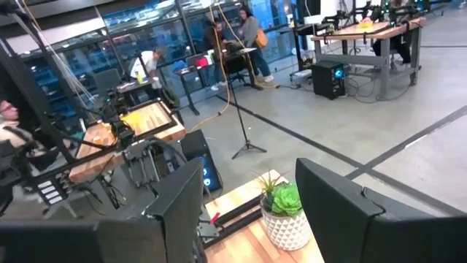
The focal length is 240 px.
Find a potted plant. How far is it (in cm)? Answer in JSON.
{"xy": [289, 230], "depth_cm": 62.1}
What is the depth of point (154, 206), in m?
0.063
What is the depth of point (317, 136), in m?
2.797
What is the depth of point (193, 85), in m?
5.285
